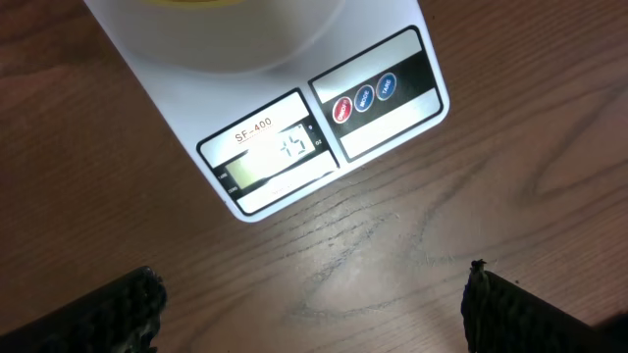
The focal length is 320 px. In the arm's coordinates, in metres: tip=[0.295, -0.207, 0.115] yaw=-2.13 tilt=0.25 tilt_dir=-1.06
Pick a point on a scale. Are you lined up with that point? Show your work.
Scale: at (280, 126)
Where the gripper would land: (293, 190)
Error right in the image ~ -0.007 m
Error up in the image ~ 0.040 m
Image right, in the arm's axes = (cos(yaw), sin(yaw)) = (cos(-2.13), sin(-2.13)) = (-0.531, -0.848)
Image up, in the arm's axes = (-sin(yaw), cos(yaw)) = (0.848, -0.531)
Move = error right * image right + error up * image up = -0.007 * (-0.531, -0.848) + 0.040 * (0.848, -0.531) = (0.038, -0.015) m
New position = tip + move = (0.295, -0.207) + (0.038, -0.015) = (0.333, -0.222) m
Distance to move = sqrt(0.038**2 + (-0.015)**2) = 0.041 m
Lined up (within 0.02 m)? 0.041 >= 0.02, so no
